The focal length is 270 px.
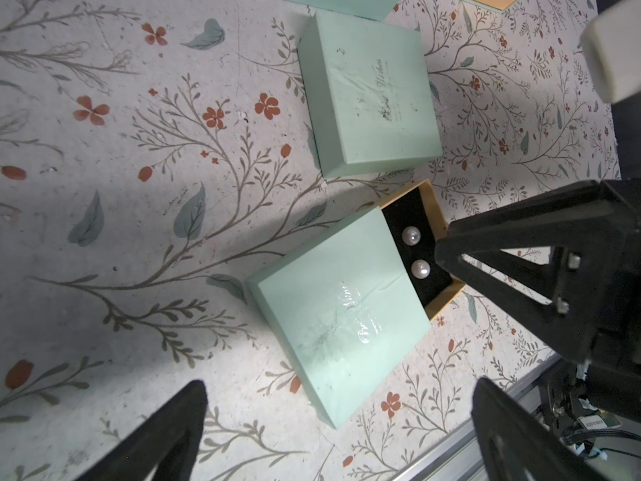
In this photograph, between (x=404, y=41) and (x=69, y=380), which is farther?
(x=404, y=41)

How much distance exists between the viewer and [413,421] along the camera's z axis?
222 mm

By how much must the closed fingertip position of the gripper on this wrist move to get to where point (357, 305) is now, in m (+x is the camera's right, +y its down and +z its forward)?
(0.017, -0.013, 0.069)

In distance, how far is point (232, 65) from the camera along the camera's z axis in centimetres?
17.8

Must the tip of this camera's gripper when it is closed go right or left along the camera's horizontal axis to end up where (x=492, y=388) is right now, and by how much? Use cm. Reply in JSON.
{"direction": "right", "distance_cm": 4.9}

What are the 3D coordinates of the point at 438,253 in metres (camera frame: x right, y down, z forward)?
(0.065, 0.007, 0.145)

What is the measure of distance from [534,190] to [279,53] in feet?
1.11

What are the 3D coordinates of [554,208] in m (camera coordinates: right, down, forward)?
(0.124, -0.016, 0.135)

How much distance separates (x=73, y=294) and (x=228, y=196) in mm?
87

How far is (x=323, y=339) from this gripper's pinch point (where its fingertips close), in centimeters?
5.8

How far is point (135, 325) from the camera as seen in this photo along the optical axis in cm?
14.8

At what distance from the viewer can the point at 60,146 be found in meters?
0.14

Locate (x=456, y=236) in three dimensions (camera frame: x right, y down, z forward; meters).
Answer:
(0.070, -0.002, 0.136)

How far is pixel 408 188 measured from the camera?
8.27 inches

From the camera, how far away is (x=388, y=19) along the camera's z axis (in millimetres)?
240

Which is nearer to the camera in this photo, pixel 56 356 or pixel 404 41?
pixel 56 356

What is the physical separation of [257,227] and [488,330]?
0.26 meters

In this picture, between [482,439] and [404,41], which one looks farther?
[404,41]

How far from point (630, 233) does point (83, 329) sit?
23.3 centimetres

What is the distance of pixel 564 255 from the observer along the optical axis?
107 millimetres

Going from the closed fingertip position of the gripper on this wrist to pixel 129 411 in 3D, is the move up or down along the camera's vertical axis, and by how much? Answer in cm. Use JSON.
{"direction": "down", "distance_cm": 3.2}

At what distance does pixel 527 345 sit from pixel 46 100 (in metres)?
0.44

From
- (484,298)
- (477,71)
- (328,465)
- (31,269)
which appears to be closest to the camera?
(31,269)

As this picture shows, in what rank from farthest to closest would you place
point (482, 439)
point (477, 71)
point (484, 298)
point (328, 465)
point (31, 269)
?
point (477, 71)
point (484, 298)
point (328, 465)
point (31, 269)
point (482, 439)

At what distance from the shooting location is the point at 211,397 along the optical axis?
0.525ft

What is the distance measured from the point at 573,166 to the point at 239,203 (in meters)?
0.48

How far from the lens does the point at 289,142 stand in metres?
0.19
